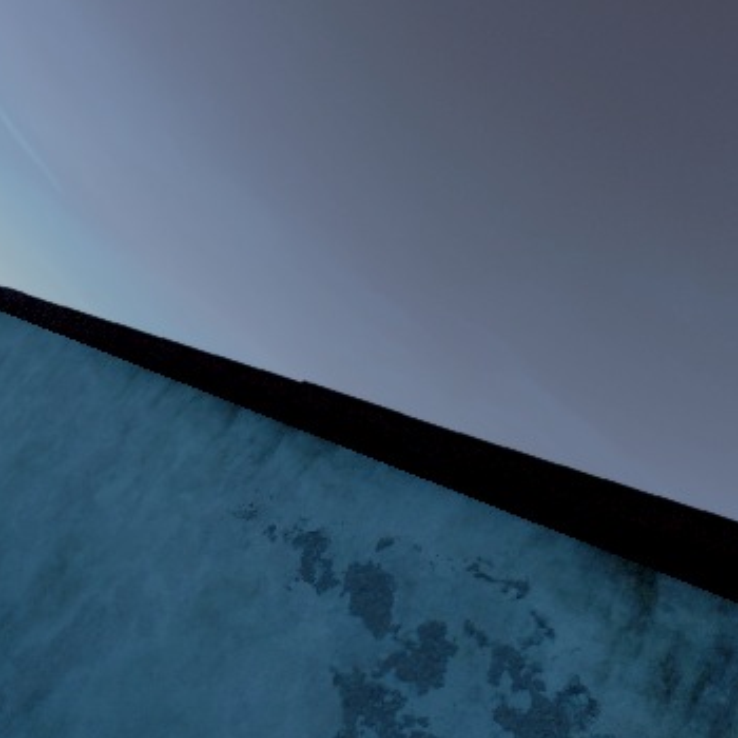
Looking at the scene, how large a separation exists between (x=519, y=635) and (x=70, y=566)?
2701 millimetres

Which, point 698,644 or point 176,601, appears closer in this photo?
point 698,644

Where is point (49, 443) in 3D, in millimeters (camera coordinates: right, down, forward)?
(-2494, 602, 4935)

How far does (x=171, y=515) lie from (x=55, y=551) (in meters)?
0.91

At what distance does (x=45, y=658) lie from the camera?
3.58m

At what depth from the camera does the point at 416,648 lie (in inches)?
115

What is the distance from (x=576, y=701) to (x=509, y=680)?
0.78 feet

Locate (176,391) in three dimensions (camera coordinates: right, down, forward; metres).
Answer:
(-1.41, 0.17, 4.72)

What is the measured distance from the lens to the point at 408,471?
3.49 metres

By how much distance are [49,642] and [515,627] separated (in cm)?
258

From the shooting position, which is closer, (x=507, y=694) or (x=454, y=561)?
(x=507, y=694)

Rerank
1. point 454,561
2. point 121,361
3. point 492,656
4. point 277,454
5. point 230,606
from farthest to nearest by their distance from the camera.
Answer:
point 121,361, point 277,454, point 230,606, point 454,561, point 492,656

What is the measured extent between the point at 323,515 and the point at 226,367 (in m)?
1.45

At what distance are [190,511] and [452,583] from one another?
5.39 feet

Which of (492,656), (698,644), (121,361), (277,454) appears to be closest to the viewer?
(698,644)

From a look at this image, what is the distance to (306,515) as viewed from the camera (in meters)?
3.56

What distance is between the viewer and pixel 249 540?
141 inches

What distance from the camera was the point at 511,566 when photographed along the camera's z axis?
3003 mm

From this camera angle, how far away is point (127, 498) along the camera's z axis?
13.7 feet

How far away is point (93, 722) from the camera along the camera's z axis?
321 centimetres

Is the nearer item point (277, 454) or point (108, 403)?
point (277, 454)

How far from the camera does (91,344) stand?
5.56 metres

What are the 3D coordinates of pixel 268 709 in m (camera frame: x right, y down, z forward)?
(-0.45, 1.50, 2.95)
